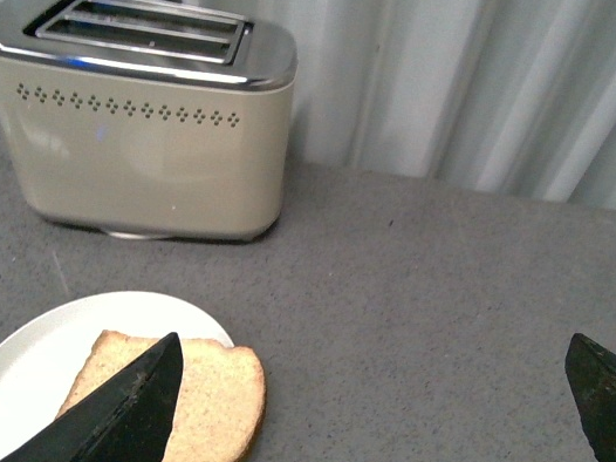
[request] Which way to the bread from the tool tip, left or right?
[reply] left
[request] distance from fingertips to the plate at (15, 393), in centimetres? Just the number.
[reply] 33.4
[request] Along the gripper's pointing direction, how far is the fingertip plane from the bread, in centimetres? Just the number.
[reply] 13.6
